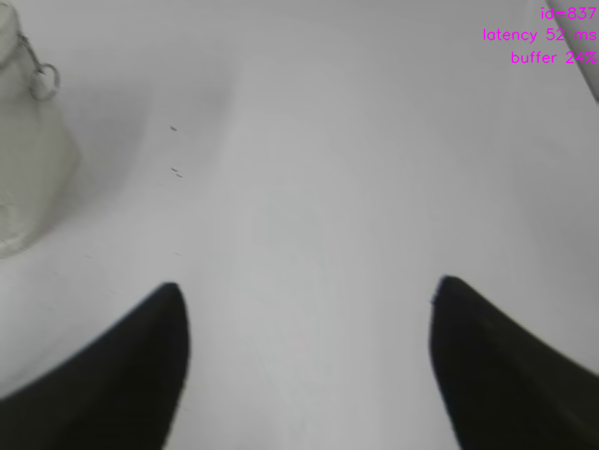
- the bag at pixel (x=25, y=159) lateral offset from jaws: left: 0.202 metres
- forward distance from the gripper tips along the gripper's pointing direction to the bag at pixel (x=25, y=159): 0.243 metres
